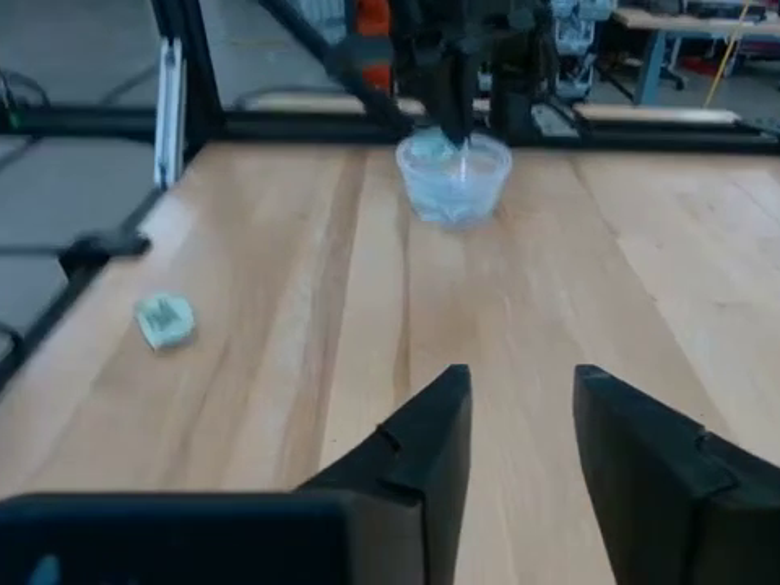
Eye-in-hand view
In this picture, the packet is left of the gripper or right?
For the packet, it's left.

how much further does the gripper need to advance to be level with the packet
The packet is 22.3 centimetres ahead.

